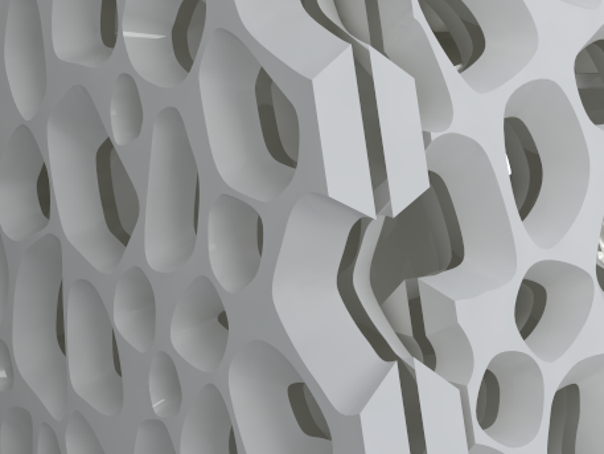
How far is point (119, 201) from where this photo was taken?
1.55 metres

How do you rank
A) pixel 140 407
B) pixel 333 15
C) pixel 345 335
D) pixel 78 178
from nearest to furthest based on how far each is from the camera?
pixel 345 335, pixel 333 15, pixel 140 407, pixel 78 178

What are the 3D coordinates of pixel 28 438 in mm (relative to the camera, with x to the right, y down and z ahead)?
(-406, 316, 1778)

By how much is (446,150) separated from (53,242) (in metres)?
0.64

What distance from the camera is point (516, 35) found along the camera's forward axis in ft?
4.03

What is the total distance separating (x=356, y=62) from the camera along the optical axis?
1.18 m

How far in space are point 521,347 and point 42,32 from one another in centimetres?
74

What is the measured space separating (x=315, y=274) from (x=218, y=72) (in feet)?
0.78

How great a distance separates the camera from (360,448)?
1040mm

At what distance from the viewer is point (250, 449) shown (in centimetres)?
120

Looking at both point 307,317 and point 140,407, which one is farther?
point 140,407

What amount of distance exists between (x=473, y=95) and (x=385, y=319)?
240 mm

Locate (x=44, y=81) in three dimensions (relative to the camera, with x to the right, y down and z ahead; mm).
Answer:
(-347, -196, 1620)

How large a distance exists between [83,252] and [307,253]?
46 centimetres

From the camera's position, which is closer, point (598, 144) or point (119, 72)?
point (598, 144)

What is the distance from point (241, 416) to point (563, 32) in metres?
0.53

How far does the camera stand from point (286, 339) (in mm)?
1122

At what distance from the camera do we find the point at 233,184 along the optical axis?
118 cm

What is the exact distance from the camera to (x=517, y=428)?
3.84 feet

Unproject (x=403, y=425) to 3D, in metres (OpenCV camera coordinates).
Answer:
(0.09, 0.18, 1.06)

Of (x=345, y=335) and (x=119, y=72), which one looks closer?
(x=345, y=335)

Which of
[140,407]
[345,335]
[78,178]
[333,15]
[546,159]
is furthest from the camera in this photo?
[78,178]

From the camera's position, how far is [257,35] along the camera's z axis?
1120mm
